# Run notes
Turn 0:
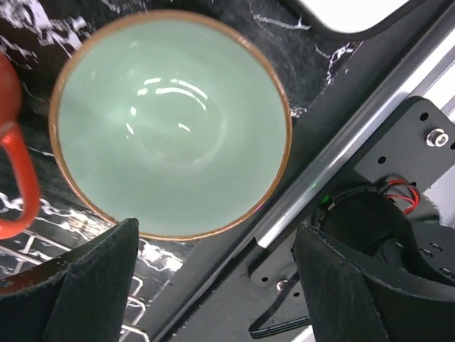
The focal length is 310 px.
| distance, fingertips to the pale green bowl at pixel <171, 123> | 0.086 metres |
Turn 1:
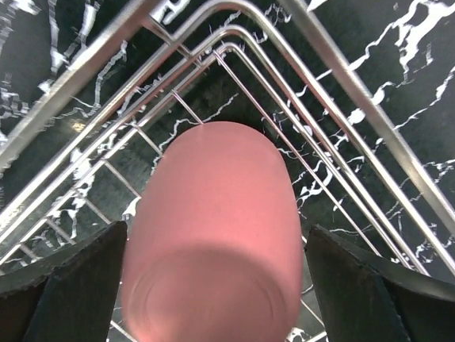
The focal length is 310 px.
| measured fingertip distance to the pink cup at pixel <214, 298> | 0.063 metres |
